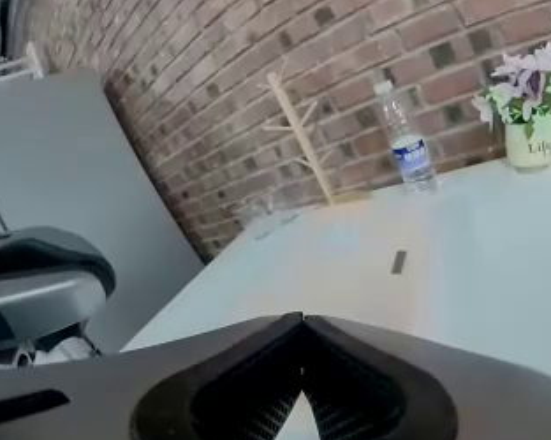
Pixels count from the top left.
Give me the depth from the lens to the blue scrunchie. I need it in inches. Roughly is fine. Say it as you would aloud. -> Not found
